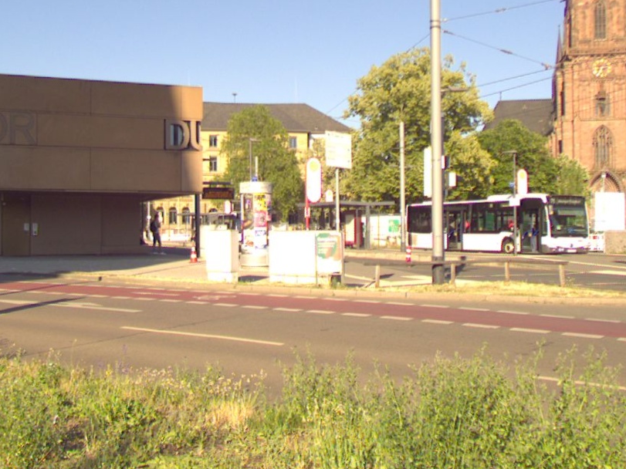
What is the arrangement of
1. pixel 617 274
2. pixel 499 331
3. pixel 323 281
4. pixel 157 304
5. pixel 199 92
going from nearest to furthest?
pixel 499 331, pixel 157 304, pixel 323 281, pixel 617 274, pixel 199 92

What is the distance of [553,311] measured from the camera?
45.1 feet

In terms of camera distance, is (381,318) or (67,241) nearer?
(381,318)

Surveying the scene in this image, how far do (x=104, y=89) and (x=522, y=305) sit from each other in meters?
23.1

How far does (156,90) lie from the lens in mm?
33365

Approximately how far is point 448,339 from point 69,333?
5.29 m

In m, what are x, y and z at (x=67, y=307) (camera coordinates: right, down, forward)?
(-4.66, 1.35, 14.23)

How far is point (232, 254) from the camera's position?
65.8 feet

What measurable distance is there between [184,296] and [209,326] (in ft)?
15.9

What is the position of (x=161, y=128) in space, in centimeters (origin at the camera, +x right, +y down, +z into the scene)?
(-675, -455, 3346)

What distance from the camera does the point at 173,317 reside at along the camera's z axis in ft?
41.5

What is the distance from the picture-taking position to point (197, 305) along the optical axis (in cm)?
1449

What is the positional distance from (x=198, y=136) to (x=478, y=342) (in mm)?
26134

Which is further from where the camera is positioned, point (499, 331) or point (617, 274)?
point (617, 274)

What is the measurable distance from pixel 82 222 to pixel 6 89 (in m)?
7.36

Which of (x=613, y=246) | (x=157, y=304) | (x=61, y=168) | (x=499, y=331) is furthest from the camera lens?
(x=613, y=246)

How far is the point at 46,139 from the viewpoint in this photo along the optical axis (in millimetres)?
31293

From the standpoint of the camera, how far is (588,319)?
41.8 ft

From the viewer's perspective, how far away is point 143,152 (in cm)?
3316

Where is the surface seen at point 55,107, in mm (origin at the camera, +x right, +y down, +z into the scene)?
(-10895, -5193, 31436)

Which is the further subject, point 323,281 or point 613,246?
point 613,246

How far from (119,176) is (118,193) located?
2.34ft

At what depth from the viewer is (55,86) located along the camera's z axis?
31.4 metres
